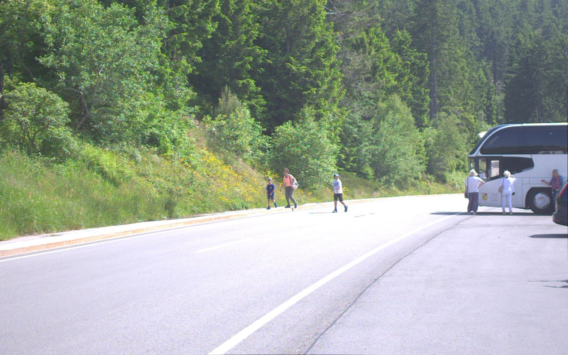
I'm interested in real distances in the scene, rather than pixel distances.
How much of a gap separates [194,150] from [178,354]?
36.9 metres

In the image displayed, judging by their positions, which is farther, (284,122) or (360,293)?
(284,122)

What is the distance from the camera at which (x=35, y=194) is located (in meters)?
27.9

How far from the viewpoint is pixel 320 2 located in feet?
217

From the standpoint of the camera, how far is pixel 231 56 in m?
64.5

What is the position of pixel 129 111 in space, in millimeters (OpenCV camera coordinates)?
(-5979, -2450, 39747)

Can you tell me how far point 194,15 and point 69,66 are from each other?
857 inches

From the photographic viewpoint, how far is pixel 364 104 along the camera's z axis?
7880 cm

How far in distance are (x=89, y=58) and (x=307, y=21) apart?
30.8 m

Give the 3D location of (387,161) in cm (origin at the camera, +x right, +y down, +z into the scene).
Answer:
(815, -97, 7875)

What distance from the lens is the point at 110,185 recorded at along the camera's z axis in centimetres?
3347

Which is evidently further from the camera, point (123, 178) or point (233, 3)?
point (233, 3)

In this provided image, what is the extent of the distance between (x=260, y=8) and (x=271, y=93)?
749 centimetres

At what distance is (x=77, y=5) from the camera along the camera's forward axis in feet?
126

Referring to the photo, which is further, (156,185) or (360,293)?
(156,185)

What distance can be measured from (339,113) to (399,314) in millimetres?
55105

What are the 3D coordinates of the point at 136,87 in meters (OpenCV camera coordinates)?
(-5.32, -3.12, 36.97)

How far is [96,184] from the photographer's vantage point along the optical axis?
32.2 meters

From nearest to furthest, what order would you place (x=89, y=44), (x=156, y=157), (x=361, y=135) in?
1. (x=89, y=44)
2. (x=156, y=157)
3. (x=361, y=135)

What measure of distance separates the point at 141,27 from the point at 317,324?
36496 mm

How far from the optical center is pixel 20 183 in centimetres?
2831

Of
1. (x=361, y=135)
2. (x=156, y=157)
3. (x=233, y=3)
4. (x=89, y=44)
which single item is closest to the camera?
(x=89, y=44)

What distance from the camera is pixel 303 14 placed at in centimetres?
6656
